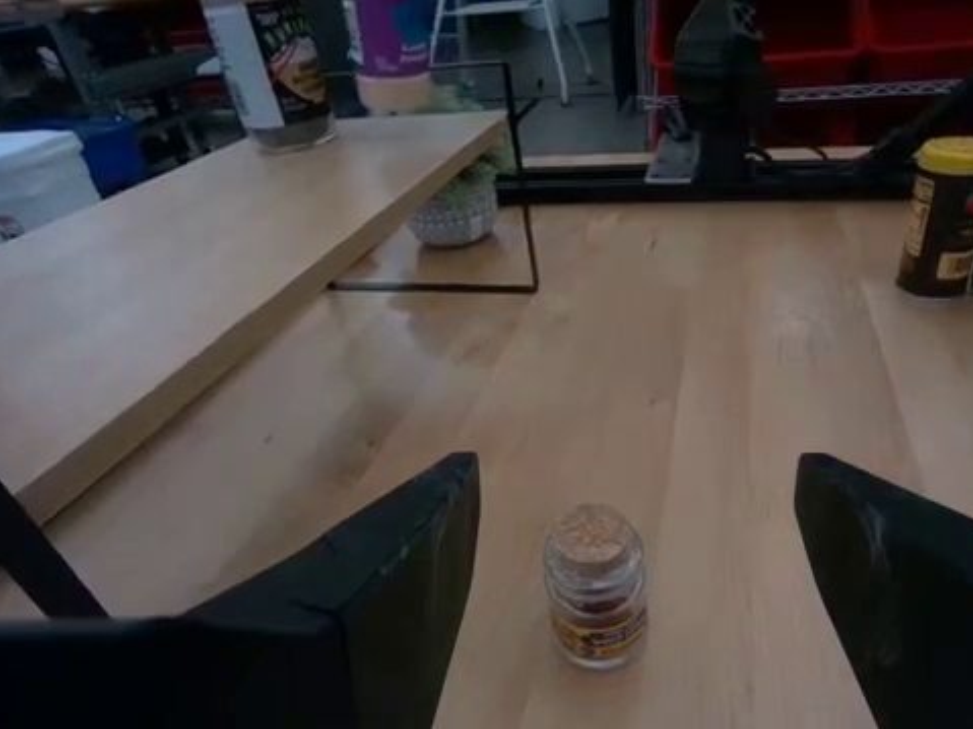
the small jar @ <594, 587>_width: 3.7 centimetres
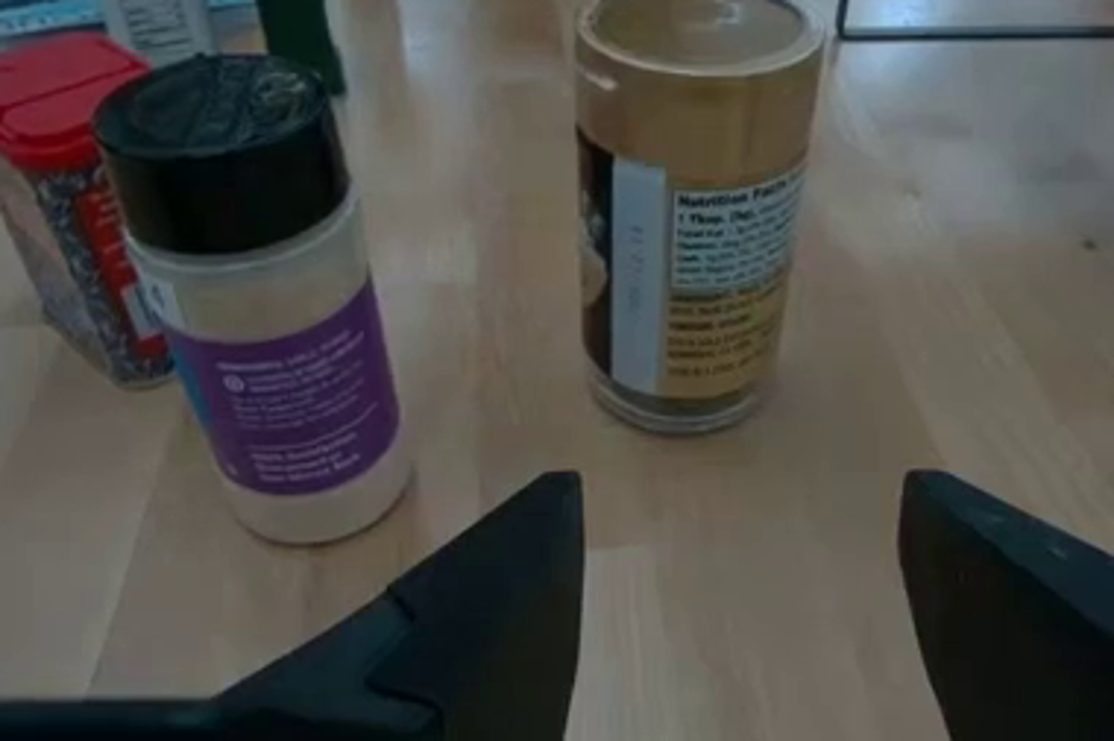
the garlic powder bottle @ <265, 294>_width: 4.3 centimetres
